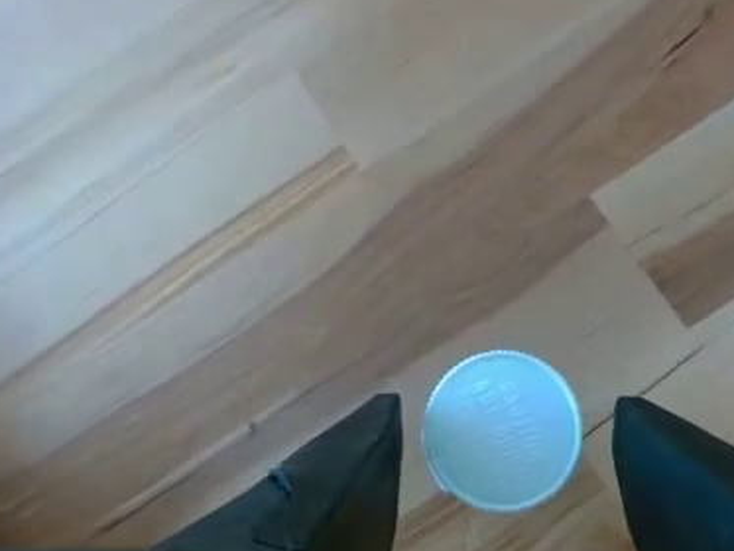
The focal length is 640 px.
The pale green medicine bottle width? Roughly is fine. 1 inch
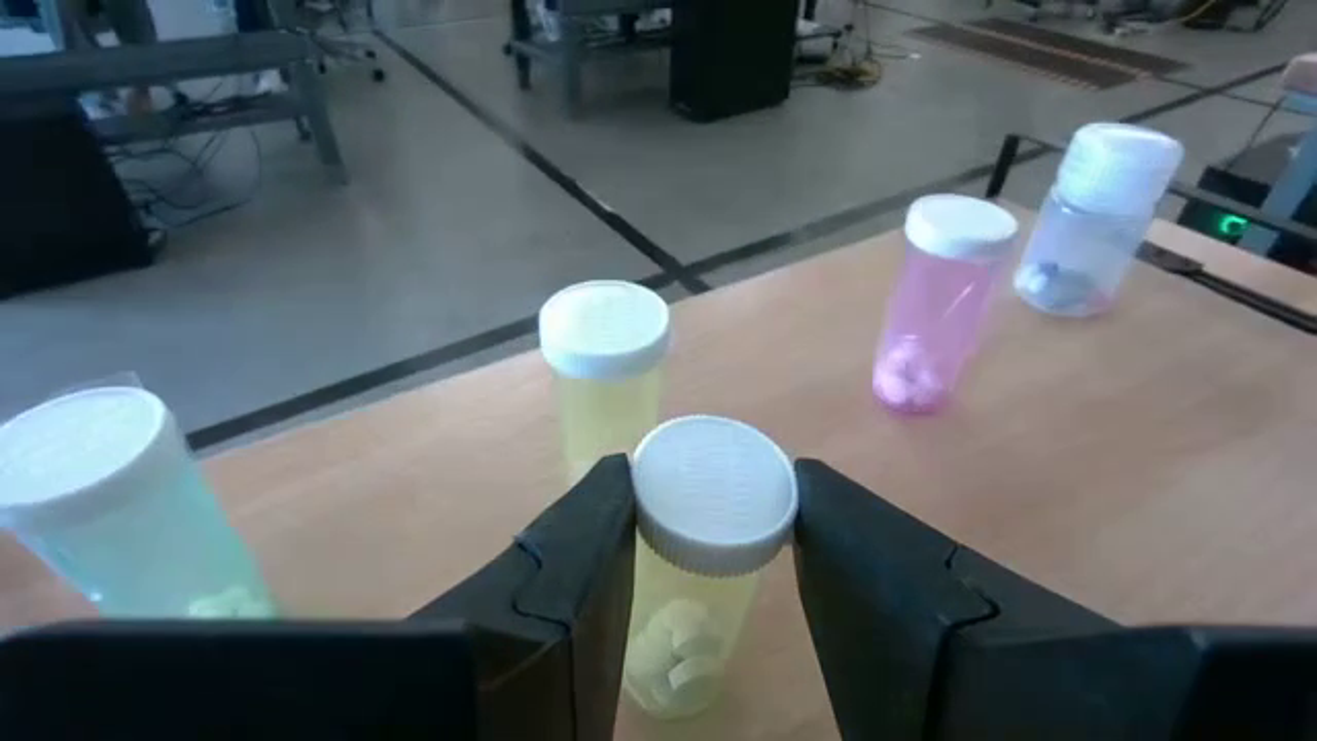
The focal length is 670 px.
The pink bottle at (937, 305) width? Roughly is fine. 1 inch
